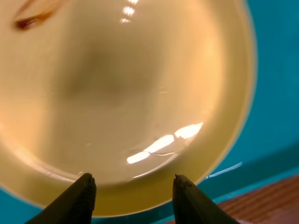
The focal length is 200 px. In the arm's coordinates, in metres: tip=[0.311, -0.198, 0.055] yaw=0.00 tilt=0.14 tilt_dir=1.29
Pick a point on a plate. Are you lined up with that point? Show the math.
Plate: at (96, 93)
Spot straight below the gripper: (130, 135)
Gap right in the picture ≈ -0.023 m
Gap up in the picture ≈ 0.031 m
Picture right, in the arm's axes = (cos(yaw), sin(yaw)) = (cos(0.00), sin(0.00)) = (1.000, 0.000)
Picture up, in the arm's axes = (-sin(yaw), cos(yaw)) = (0.000, 1.000)
Move = gap right × picture right + gap up × picture up = -0.023 × (1.000, 0.000) + 0.031 × (0.000, 1.000) = (-0.023, 0.031) m
New position = tip + move = (0.311, -0.198) + (-0.023, 0.031) = (0.288, -0.167) m
Distance to move = √((-0.023)² + 0.031²) = 0.039 m
Lined up (within 0.02 m)? 0.039 ≥ 0.02, so no
